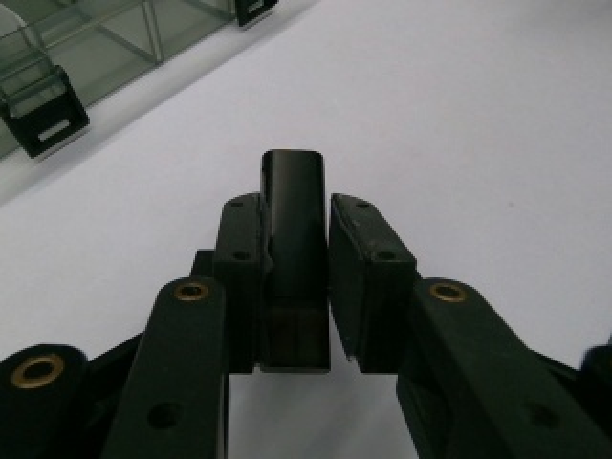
[INFO] viewer distance to the small black block at (295, 238): 4 in
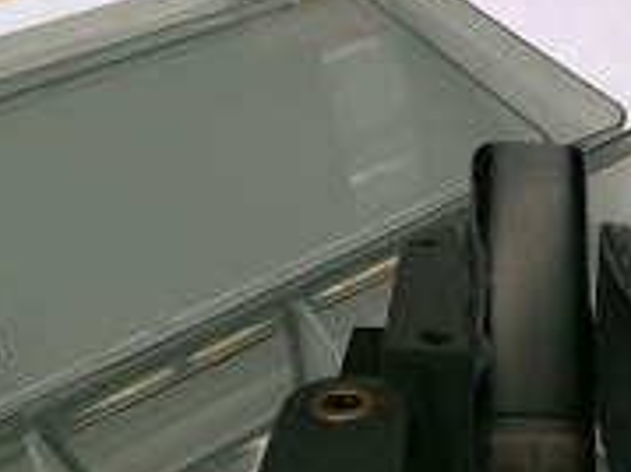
[INFO] viewer distance to the small black rectangular block at (530, 280): 4 in
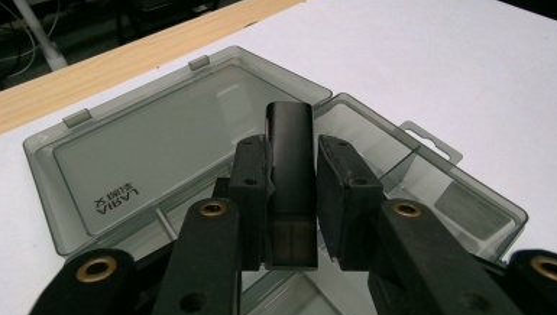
[INFO] viewer distance to the spot at pixel (87, 197): 8 in
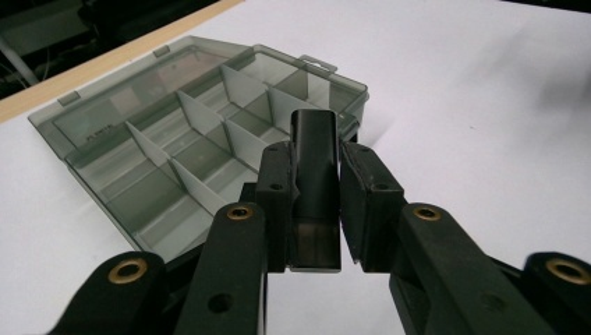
[INFO] viewer distance to the dark flat block at (317, 183): 4 in
